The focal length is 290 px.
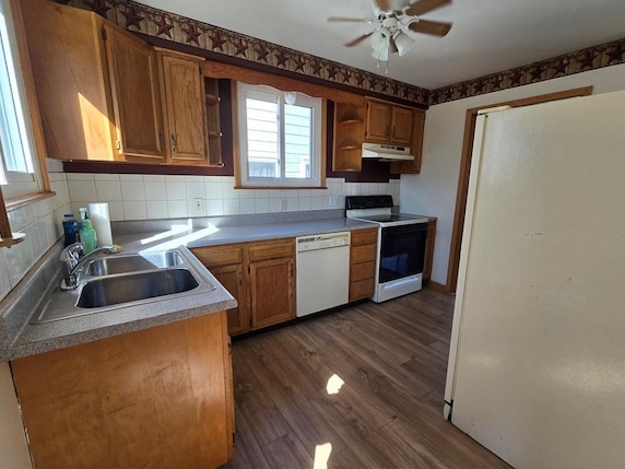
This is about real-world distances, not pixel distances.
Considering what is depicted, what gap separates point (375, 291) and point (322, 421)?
1694 millimetres

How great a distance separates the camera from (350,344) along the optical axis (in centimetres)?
238

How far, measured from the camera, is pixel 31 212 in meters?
1.23

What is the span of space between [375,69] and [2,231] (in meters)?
3.22

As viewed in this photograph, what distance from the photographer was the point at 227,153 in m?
2.65

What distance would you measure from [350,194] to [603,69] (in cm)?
241

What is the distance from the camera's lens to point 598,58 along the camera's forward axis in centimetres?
231

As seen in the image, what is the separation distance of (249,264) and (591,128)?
2.13 m

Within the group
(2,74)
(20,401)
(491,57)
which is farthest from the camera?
(491,57)

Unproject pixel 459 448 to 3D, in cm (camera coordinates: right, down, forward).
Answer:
(78, 113, 146)

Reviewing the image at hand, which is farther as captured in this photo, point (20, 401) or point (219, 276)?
point (219, 276)

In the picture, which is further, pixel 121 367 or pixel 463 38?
pixel 463 38

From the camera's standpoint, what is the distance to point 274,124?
286 centimetres

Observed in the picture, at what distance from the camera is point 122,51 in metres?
1.79

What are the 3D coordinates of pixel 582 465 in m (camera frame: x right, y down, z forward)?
(1.12, 0.95, 1.12)

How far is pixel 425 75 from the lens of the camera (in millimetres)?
3107

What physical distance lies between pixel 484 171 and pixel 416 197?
2.53 metres

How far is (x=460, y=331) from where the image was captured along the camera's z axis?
154 cm

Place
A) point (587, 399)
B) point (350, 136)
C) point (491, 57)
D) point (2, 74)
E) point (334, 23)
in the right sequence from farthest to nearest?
point (350, 136) → point (491, 57) → point (334, 23) → point (2, 74) → point (587, 399)

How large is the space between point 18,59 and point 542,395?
2869mm

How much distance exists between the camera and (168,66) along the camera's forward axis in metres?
2.08

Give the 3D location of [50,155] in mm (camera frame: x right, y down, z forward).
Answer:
(-1447, -434, 1660)
